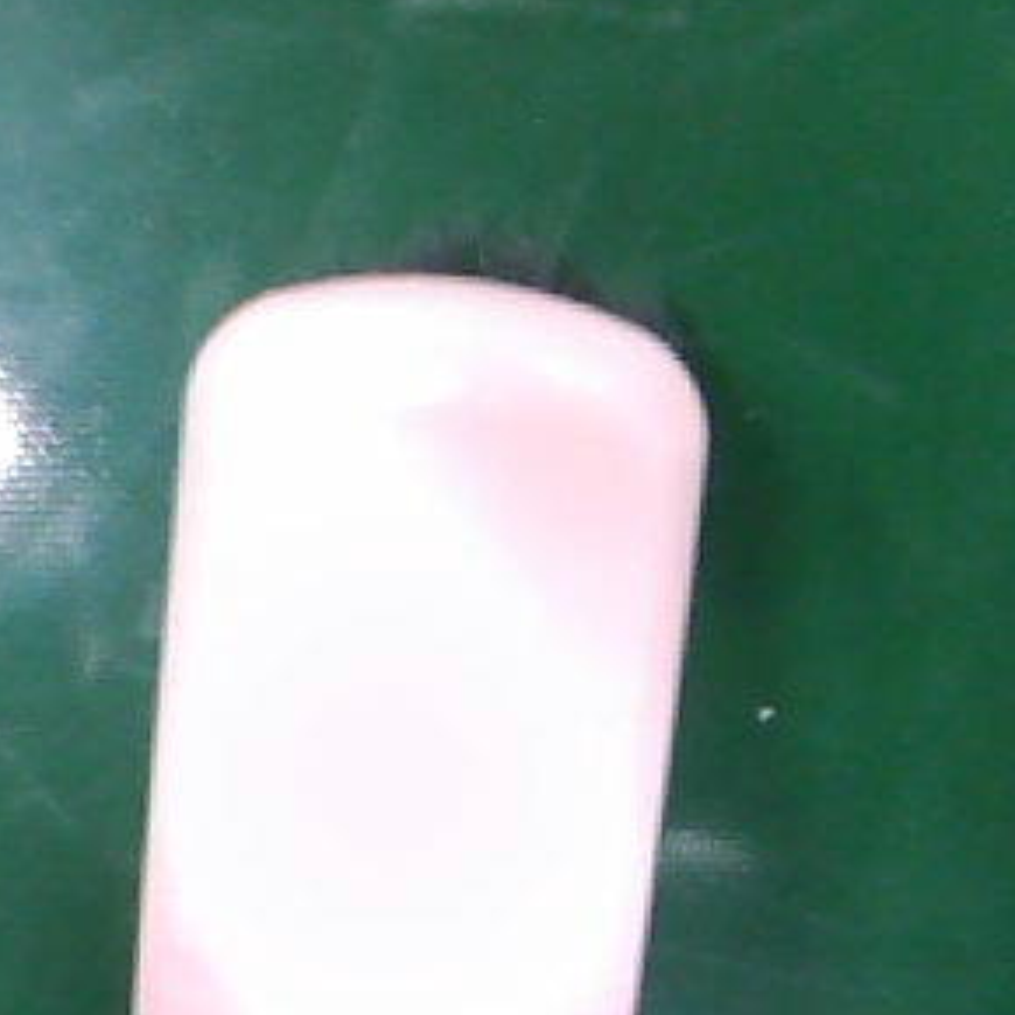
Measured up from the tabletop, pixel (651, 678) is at two inches.
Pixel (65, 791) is zero inches above the tabletop.
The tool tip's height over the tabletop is three inches.
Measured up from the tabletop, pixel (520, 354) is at two inches.
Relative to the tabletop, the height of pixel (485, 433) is two inches.
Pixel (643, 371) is two inches above the tabletop.
